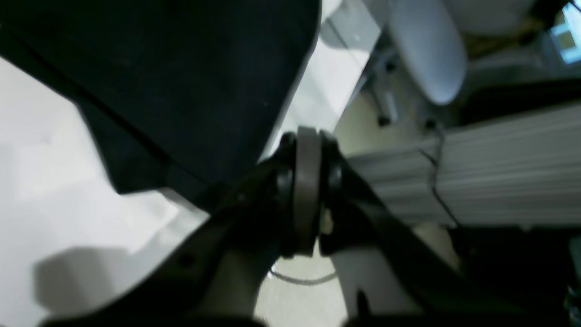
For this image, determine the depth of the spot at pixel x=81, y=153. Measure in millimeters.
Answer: 189
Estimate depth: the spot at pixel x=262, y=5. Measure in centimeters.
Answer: 27.8
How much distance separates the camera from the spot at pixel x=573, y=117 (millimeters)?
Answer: 199
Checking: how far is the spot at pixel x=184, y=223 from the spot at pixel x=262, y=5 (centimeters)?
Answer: 20.4
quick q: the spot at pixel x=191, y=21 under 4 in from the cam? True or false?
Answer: False
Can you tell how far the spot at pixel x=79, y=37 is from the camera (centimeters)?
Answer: 19.8
